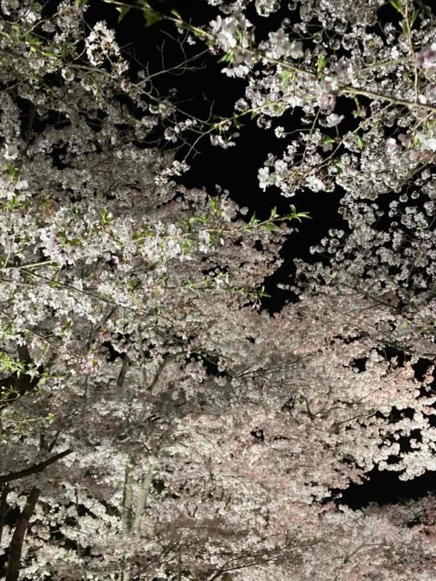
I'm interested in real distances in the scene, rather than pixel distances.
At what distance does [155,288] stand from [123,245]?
3.68ft

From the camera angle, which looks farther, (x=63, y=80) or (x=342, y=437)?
(x=342, y=437)

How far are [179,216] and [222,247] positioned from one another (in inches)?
70.0

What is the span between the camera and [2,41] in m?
5.48

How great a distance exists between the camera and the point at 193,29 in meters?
3.05

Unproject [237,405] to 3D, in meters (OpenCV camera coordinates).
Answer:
(0.40, 2.39, 12.75)

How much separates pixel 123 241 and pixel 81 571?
1019 cm

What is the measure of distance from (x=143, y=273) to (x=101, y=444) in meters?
4.05

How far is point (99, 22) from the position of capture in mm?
5156

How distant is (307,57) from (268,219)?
1.54 m

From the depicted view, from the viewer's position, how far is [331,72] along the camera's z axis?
322 centimetres

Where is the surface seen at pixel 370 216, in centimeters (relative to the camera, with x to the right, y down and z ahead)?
(351, -170, 1383)

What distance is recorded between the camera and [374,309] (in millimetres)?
15492

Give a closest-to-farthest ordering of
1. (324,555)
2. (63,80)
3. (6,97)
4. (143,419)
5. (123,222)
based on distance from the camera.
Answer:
(123,222)
(63,80)
(6,97)
(143,419)
(324,555)

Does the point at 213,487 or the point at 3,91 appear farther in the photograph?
the point at 213,487

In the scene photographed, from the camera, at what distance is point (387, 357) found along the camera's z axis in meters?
15.9

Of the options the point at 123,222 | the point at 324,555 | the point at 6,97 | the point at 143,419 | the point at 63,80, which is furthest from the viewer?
the point at 324,555

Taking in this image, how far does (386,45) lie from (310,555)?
11.9 meters

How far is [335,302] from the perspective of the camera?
15500 mm

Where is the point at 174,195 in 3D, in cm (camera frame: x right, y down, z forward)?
(-99, -218, 1376)

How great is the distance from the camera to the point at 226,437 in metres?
12.9

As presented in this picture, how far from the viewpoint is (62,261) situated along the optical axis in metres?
4.87

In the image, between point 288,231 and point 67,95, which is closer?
point 67,95
